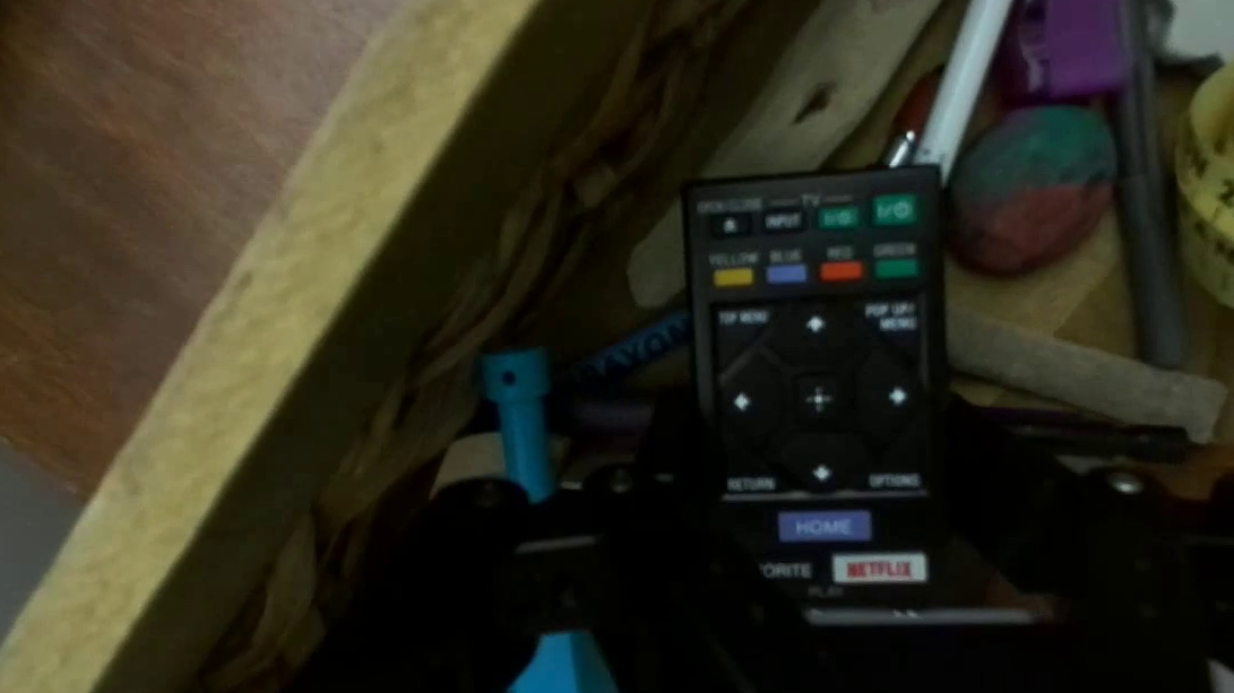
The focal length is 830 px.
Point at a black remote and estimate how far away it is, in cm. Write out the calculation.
Pixel: (813, 247)
Edges: (810, 174), (828, 605)
Apparent size = √((828 - 810)² + (605 - 174)²) = 431 px
Actual size ≈ 7.9 cm
Distance = focal length · actual size / apparent size = 830 · 7.9 / 431 = 15.2 cm
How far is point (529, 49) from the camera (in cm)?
8.6
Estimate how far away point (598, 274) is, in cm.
19.8
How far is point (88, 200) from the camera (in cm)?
20.9
